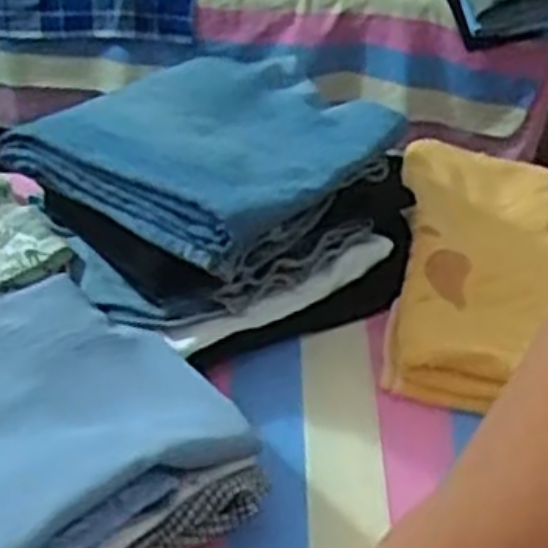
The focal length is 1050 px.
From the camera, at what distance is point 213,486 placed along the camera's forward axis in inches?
25.40

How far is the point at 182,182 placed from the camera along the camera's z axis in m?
0.733

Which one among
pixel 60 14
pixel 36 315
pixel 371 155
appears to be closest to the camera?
pixel 36 315

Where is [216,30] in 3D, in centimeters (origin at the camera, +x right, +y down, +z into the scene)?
(-8.5, -36.2, 155.5)

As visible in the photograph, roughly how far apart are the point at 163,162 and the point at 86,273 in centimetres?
12.3

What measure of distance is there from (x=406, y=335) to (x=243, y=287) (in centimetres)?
12.8

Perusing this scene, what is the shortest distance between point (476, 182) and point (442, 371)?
24.9 cm

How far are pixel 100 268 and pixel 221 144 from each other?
0.136 m

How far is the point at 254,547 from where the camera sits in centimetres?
65.7

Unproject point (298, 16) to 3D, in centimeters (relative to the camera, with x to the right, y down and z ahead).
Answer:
(3.6, -38.1, 155.1)

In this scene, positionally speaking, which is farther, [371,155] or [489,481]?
[371,155]

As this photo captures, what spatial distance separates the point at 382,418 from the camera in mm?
754

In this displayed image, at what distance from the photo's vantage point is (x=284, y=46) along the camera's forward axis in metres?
1.512

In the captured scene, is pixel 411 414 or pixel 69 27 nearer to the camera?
pixel 411 414

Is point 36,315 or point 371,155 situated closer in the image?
point 36,315

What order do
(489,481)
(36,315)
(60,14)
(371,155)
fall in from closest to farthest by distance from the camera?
(489,481) → (36,315) → (371,155) → (60,14)

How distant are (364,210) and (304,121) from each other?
91mm

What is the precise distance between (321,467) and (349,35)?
94.7 cm

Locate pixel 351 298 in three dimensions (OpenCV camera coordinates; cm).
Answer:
(6.3, 2.0, 85.8)

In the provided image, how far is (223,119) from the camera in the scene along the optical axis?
0.854 metres

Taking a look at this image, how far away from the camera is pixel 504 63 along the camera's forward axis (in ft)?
5.284

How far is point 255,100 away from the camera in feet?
2.934

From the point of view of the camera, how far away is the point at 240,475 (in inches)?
25.85
